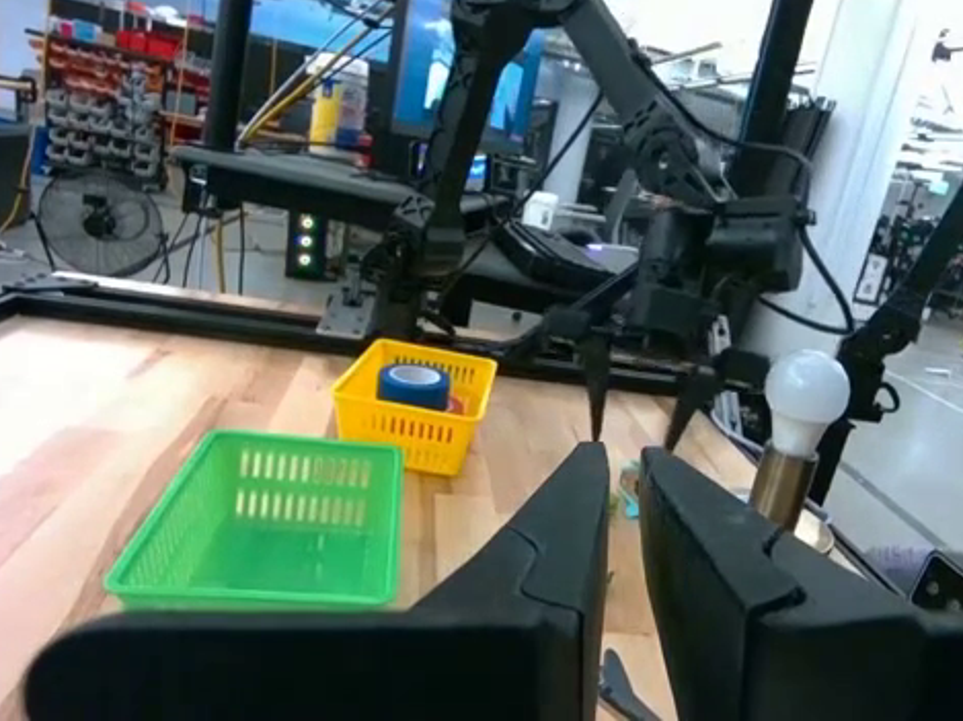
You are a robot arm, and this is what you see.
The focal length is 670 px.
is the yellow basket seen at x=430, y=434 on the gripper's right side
No.
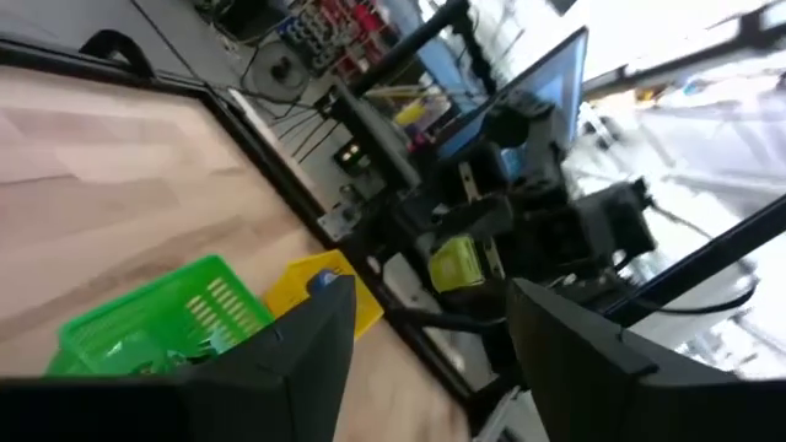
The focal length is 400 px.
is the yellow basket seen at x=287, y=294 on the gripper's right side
No.
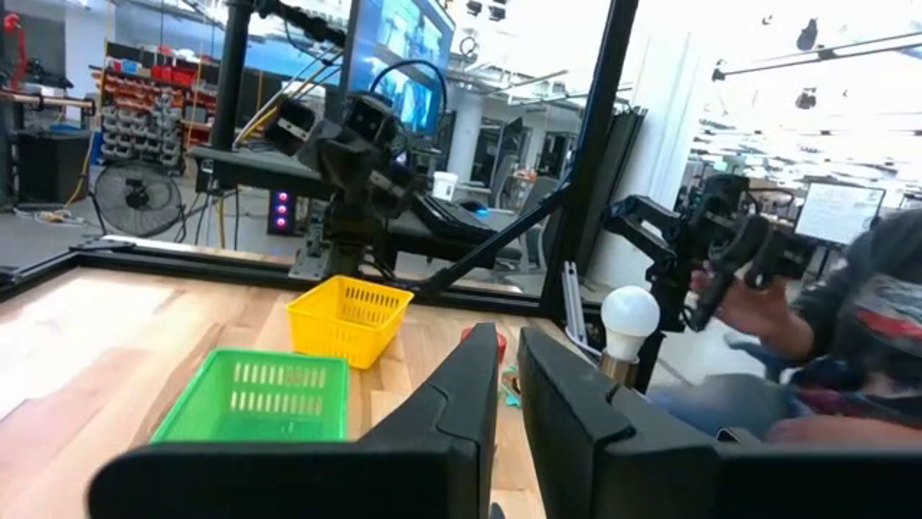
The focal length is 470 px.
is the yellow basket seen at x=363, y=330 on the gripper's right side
No.
